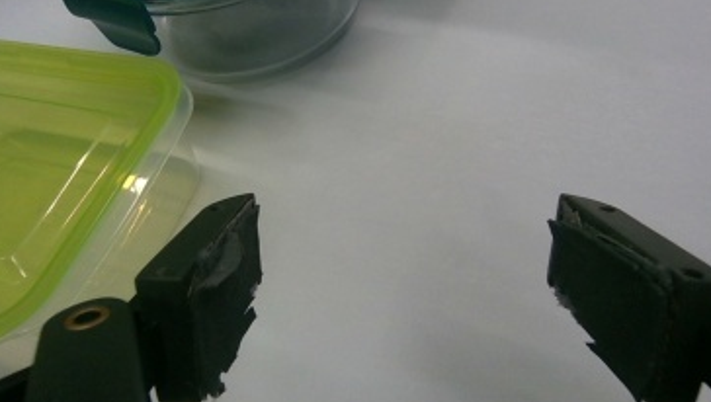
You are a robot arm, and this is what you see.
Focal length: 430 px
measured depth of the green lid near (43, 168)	21.3 centimeters
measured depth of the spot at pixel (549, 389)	13.5 centimeters
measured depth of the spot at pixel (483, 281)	15.5 centimeters
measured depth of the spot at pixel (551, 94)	19.3 centimeters
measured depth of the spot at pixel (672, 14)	20.8 centimeters
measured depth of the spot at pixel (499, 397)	13.7 centimeters
